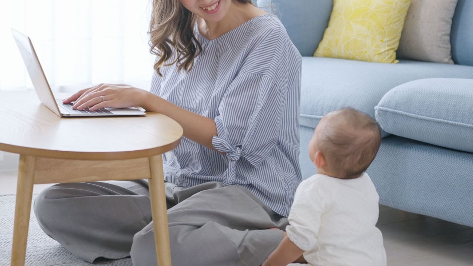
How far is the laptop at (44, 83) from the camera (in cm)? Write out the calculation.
Endpoints: (10, 29), (145, 114)
Real size: about 40.0 cm
Size in pixels = sqrt((145 - 10)^2 + (114 - 29)^2) = 160 px
Focal length: about 1090 px
Depth = focal length * real size / size in pixels = 1090 * 40.0 / 160 = 272.5 cm
